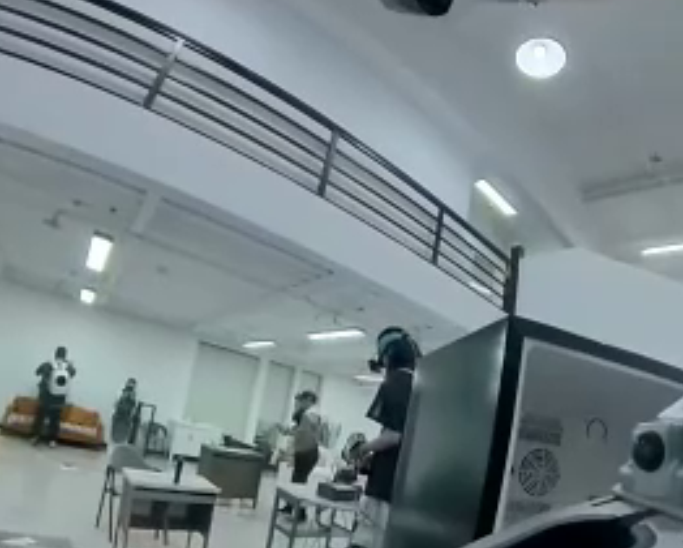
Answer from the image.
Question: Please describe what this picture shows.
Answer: The picture shows a tilted view of a bright, white-walled indoor space with an upper level bordered by a railing, several people standing among desks and tables, a sofa against the far wall, and a large box-like unit on the right.

Question: Find the distance between the spot at x=251, y=257 and the camera. Reply in plain English.
Answer: 398cm, roughly.

Question: Of the two, the dark cabinet at x=548, y=424 and the spot at x=251, y=413, which one is farther back? Reply in plain English.
Answer: That's the spot at x=251, y=413.

Question: What's the distance between the dark cabinet at x=548, y=424 and the spot at x=392, y=48? Reply in plain English.
Answer: About 481cm apart.

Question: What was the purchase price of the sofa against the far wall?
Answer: The photo cannot show its price.

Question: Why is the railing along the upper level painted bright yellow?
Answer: The railing is not yellow; it is dark.

